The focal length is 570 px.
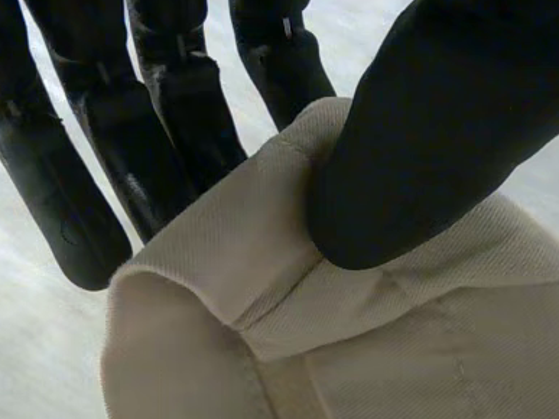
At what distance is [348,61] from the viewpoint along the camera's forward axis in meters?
0.83

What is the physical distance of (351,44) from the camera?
0.85 metres

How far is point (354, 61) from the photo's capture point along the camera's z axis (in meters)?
0.83

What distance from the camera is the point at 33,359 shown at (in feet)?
1.78

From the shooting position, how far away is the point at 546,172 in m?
0.73
